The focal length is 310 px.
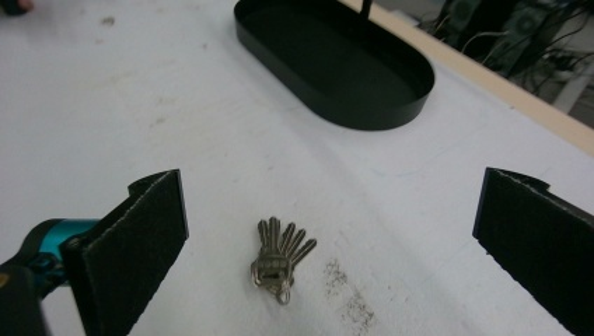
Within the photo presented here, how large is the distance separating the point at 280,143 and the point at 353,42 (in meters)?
0.209

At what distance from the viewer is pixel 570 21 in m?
1.476

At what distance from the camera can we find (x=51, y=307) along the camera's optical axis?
0.200 m

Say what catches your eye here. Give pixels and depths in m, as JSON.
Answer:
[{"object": "keys", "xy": [279, 255], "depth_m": 0.216}]

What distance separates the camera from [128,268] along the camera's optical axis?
6.4 centimetres

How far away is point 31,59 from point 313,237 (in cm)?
39.9

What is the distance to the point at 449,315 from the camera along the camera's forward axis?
0.207 metres

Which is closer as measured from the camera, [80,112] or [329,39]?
[80,112]

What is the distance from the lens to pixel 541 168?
0.970 feet

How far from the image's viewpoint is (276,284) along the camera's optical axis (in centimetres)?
20.6

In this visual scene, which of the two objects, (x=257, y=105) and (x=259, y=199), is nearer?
(x=259, y=199)

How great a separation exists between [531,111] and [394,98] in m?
0.183

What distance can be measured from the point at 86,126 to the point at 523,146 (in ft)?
1.456

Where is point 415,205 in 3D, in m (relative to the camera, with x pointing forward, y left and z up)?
(0.261, -0.103, -0.031)

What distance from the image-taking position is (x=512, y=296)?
21.8 cm

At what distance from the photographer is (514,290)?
220 millimetres

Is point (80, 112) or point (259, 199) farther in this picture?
point (80, 112)

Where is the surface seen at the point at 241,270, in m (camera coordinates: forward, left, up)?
(0.219, 0.039, -0.074)
